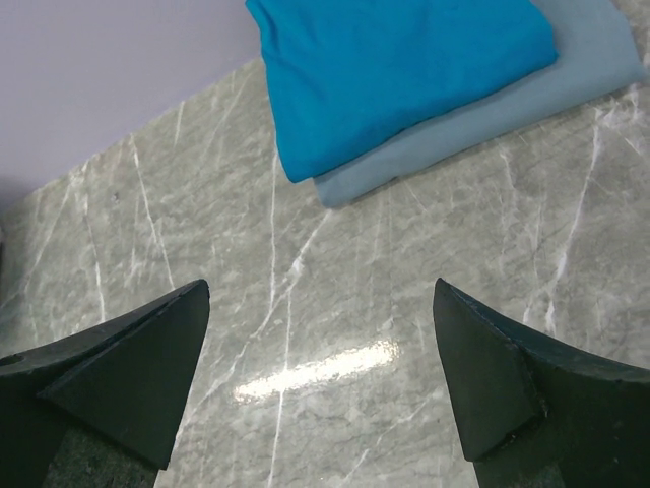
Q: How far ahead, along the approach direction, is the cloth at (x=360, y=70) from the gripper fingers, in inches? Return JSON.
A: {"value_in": 9.2}
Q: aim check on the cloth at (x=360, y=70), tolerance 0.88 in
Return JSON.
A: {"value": false}
